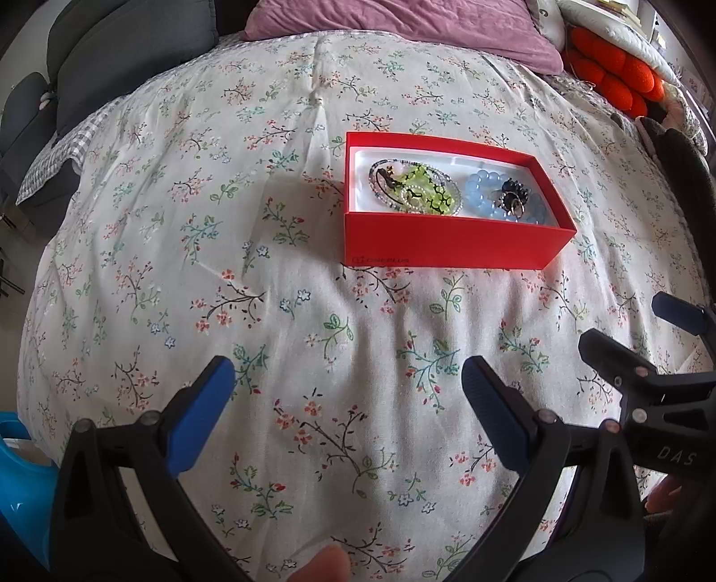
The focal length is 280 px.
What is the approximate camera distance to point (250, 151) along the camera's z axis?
10.29 inches

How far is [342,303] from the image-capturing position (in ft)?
0.632

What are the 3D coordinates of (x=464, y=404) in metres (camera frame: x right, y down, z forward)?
(0.079, 0.081, 0.159)

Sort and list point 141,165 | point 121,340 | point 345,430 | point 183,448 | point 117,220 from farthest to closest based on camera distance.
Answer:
point 141,165 → point 117,220 → point 121,340 → point 345,430 → point 183,448

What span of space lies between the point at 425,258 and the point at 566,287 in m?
0.142

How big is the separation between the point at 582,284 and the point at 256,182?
0.326 metres

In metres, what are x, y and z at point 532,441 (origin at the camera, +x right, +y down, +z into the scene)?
(0.053, 0.046, 0.055)

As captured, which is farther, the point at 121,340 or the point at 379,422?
the point at 121,340

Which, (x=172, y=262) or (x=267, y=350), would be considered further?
(x=172, y=262)

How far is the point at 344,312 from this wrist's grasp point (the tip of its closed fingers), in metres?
0.061

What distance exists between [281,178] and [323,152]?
5.5 centimetres

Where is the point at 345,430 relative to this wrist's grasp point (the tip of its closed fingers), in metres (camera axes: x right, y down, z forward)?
(0.000, 0.055, 0.018)

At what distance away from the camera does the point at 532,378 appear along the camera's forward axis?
0.160 m

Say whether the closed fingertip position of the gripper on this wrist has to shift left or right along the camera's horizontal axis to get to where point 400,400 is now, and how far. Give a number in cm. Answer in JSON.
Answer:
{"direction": "right", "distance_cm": 3.4}

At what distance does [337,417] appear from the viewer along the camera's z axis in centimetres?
15.4

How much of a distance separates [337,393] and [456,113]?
35.4 centimetres

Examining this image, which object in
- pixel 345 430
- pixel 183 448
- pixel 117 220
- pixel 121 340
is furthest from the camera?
pixel 117 220

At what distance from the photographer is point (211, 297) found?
0.618ft

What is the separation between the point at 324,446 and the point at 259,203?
0.195m

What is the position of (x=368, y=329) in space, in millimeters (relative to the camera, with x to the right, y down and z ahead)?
(15, 32, 185)

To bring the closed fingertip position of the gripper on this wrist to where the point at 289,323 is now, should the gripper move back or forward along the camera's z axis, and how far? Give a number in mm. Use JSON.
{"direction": "forward", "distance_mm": 54}

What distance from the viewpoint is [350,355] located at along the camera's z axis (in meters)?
0.176

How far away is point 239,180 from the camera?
0.786ft

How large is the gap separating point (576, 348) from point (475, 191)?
0.156 meters

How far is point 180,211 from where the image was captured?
0.230 metres

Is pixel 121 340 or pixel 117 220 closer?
pixel 121 340

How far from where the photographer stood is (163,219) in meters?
0.229
